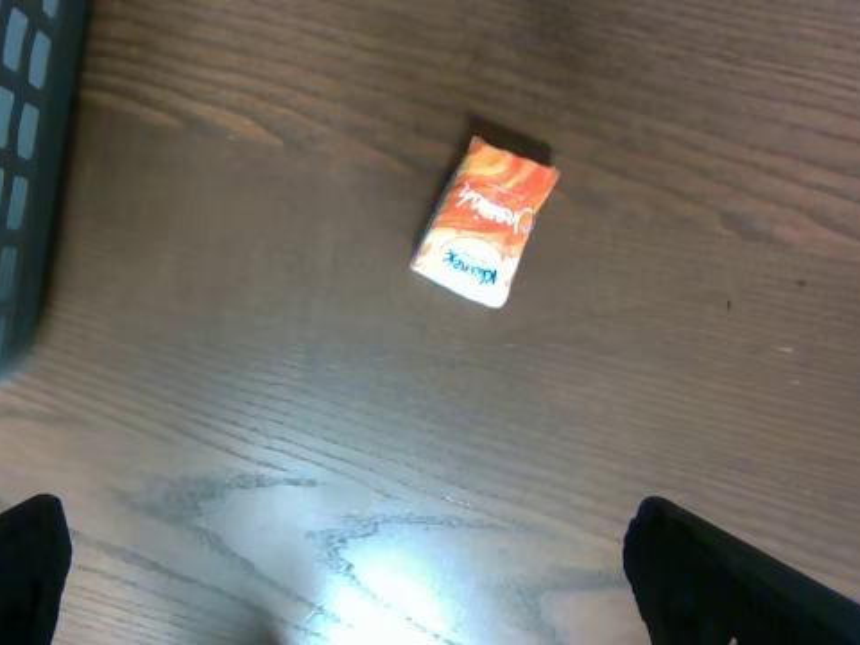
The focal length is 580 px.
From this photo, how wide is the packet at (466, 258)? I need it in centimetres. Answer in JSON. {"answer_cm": 4.5}
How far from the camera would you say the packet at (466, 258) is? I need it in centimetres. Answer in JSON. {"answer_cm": 28.9}
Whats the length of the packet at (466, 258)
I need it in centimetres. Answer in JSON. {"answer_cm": 7.3}
